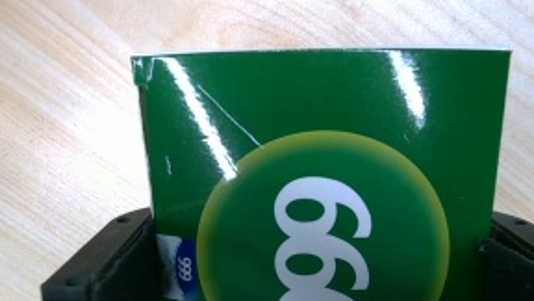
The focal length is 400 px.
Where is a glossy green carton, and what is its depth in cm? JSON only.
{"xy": [323, 149], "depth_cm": 7.8}
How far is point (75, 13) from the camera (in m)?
0.153
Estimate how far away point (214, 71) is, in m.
0.076
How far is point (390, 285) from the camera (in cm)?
8.3
